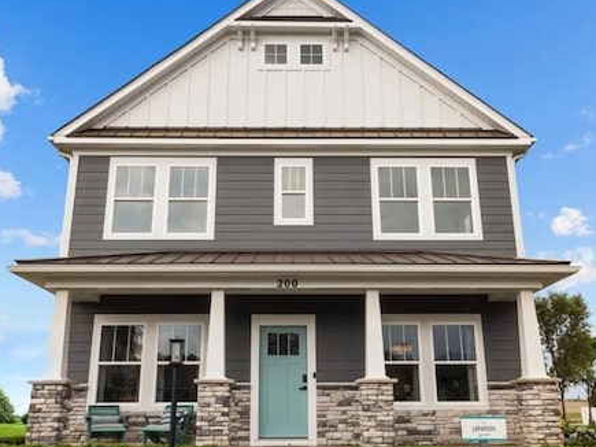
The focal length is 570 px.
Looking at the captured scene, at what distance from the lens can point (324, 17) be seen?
550 inches

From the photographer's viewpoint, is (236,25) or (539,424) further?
(236,25)

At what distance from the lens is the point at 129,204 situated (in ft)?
39.8

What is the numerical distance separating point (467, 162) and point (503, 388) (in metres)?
4.78

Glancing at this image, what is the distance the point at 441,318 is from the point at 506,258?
1.77m

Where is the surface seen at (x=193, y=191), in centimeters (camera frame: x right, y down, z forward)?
(-223, -69, 1224)

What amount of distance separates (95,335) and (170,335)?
58.2 inches

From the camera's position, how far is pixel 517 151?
12.6 meters

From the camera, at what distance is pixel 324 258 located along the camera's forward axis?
10.8 m

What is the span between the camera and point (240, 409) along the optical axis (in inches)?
426

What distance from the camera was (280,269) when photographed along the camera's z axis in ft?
32.7

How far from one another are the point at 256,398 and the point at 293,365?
3.08 ft

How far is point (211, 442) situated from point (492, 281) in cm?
566

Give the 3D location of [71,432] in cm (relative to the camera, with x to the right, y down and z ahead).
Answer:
(-423, 391, 1066)

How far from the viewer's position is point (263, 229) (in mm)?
11949

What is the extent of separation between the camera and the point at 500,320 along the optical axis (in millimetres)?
11518

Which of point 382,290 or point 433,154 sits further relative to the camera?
point 433,154

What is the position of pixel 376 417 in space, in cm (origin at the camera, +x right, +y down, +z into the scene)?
(130, 323, 953)

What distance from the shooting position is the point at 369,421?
954cm

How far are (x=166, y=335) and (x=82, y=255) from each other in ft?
7.84

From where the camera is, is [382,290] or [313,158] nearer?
[382,290]
